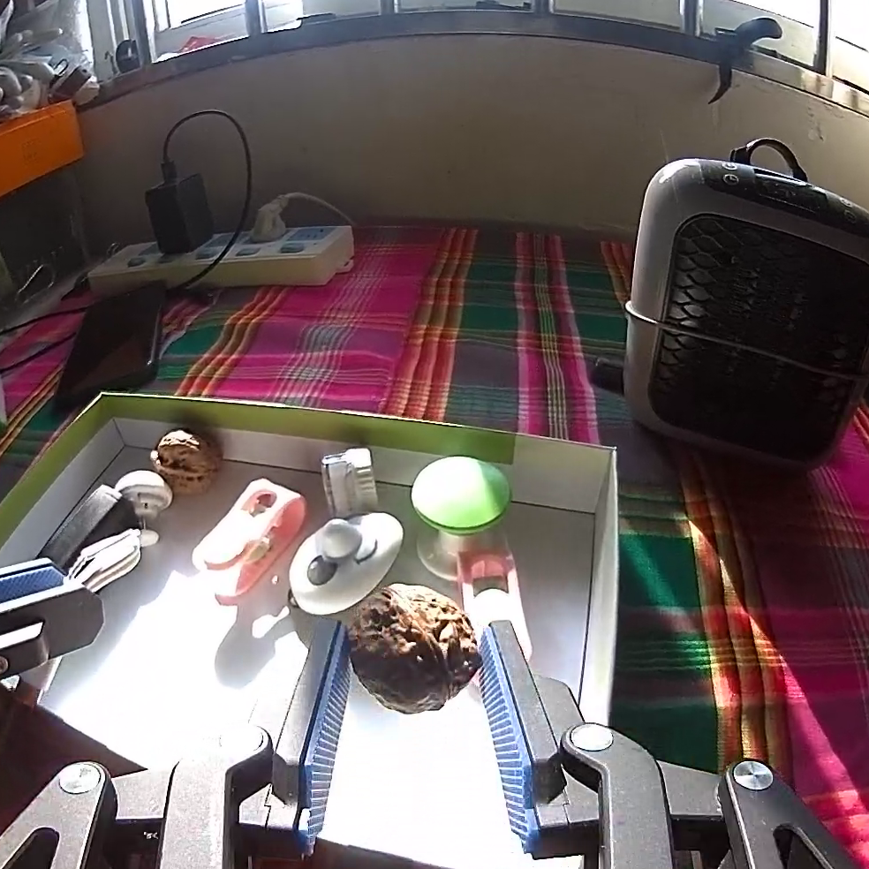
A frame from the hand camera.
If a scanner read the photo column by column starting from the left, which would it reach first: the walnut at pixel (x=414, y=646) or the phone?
the phone
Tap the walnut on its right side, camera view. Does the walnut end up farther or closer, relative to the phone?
closer
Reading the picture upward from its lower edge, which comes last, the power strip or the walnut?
the power strip
